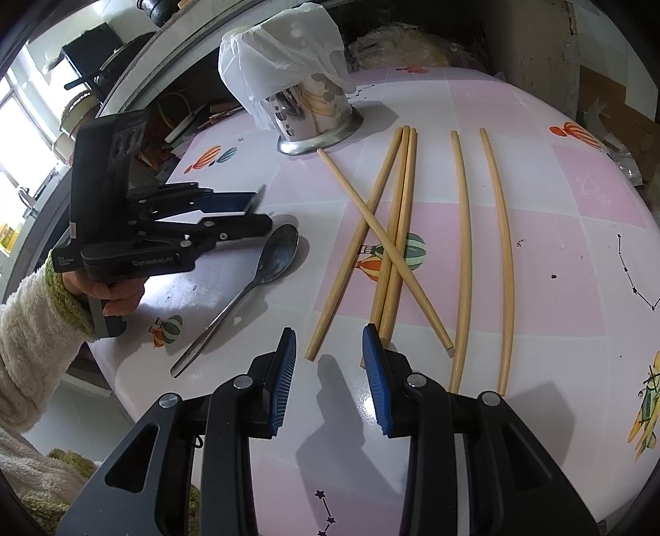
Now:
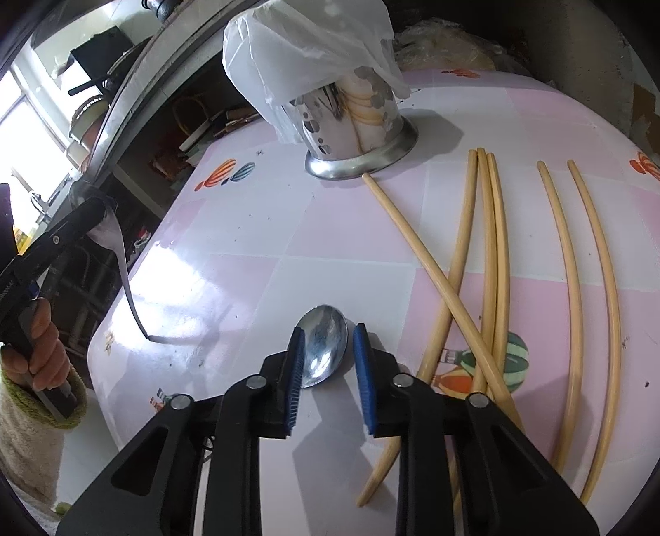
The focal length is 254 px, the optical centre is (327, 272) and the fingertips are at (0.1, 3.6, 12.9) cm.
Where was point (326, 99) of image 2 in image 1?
[291, 96]
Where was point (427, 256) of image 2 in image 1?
[355, 195]
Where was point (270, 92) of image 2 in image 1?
[252, 92]
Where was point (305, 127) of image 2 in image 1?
[276, 117]
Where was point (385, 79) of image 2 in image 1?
[333, 81]
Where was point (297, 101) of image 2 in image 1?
[270, 98]
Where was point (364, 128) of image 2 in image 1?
[319, 116]
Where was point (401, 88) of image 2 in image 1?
[348, 86]
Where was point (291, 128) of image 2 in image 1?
[266, 118]
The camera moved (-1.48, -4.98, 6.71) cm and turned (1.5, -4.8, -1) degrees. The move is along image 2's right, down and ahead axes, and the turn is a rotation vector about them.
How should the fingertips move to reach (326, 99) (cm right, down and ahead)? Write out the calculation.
In image 1: (291, 96)
Lens distortion: too large to triangulate
Depth by eye ≈ 15.7 cm
Right of the camera ≈ -0.1 cm
Down from the camera ≈ -12.8 cm
Offset = (right, down, depth) - fingertips = (-0.1, -12.8, 15.7) - (0.1, 3.6, 12.9) = (-0.2, -16.4, 2.8) cm
Would closing now pinch that exact spot? no
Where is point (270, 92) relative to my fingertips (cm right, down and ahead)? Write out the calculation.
In image 1: (252, 92)
Lens distortion: too large to triangulate
Depth by eye ≈ 13.8 cm
Right of the camera ≈ -3.8 cm
Down from the camera ≈ -12.3 cm
Offset = (right, down, depth) - fingertips = (-3.8, -12.3, 13.8) - (0.1, 3.6, 12.9) = (-3.9, -15.9, 0.9) cm
Would closing now pinch that exact spot? no
